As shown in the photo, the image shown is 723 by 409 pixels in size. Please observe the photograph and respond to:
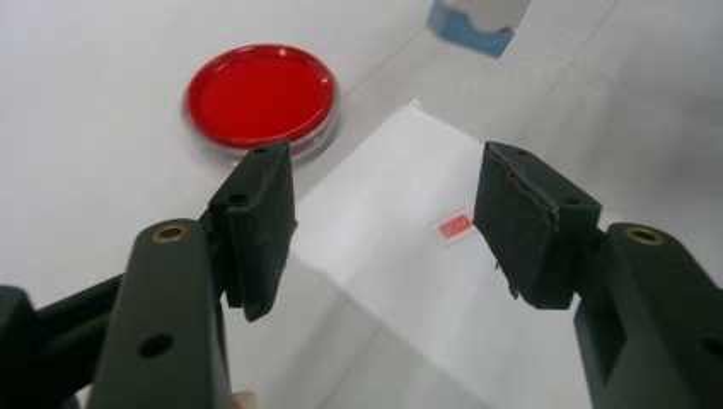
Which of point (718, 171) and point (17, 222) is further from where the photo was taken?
point (718, 171)

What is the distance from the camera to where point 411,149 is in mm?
192

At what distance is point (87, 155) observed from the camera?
0.604 feet

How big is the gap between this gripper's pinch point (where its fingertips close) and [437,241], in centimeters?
6.7

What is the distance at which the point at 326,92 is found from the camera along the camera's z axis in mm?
193

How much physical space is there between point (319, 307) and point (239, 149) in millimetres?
82

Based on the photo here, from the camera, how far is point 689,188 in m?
0.184

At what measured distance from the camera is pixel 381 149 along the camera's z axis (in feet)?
0.629

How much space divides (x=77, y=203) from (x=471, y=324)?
182mm

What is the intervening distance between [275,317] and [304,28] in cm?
19.2

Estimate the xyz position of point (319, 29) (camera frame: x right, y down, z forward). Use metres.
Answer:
(-0.028, -0.117, 0.247)

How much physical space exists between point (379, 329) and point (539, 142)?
0.133 meters

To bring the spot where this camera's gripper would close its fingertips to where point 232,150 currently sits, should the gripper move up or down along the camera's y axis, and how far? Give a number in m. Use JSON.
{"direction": "up", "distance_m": 0.021}

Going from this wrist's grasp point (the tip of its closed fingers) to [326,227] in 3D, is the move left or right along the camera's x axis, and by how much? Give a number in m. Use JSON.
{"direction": "left", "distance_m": 0.020}

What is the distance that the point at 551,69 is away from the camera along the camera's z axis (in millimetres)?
232

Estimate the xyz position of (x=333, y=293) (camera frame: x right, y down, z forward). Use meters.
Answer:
(-0.012, 0.036, 0.150)

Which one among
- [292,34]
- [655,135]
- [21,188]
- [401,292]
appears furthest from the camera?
[292,34]

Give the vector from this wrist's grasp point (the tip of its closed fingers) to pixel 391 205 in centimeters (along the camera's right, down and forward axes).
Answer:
(0.9, 0.5, 6.6)

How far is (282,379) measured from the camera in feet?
0.434

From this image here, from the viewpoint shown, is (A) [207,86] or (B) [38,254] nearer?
(B) [38,254]

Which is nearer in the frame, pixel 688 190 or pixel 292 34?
pixel 688 190

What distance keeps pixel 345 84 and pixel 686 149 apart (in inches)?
7.51

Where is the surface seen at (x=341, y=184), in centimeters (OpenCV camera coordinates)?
(-1.0, -1.0, 17.9)

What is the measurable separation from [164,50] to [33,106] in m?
0.077

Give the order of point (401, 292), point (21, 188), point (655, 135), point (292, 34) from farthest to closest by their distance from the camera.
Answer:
point (292, 34) > point (655, 135) > point (21, 188) > point (401, 292)

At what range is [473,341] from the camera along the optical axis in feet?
0.464

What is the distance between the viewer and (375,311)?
147 mm
